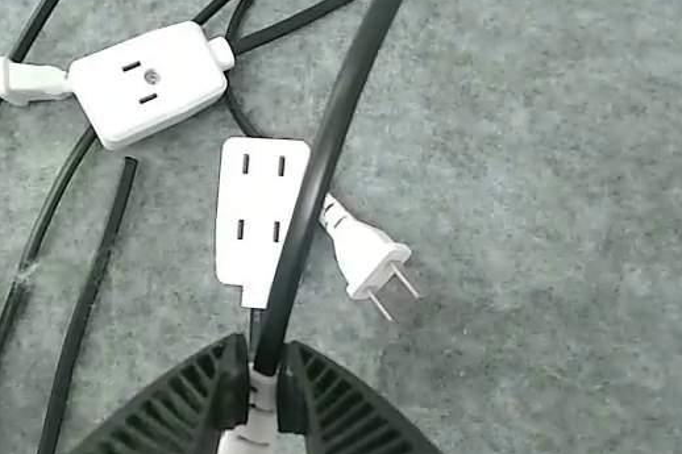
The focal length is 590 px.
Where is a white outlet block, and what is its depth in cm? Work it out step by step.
Pixel: (262, 169)
Edges: (228, 283), (269, 139)
Size in pixels = sqrt((269 - 228)^2 + (283 - 139)^2) = 150 px
Actual size: about 5.0 cm
Distance from the camera = focal length * actual size / size in pixels = 590 * 5.0 / 150 = 19.7 cm
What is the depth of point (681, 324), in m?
0.198
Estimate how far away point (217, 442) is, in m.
0.113
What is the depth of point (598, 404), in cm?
19.4
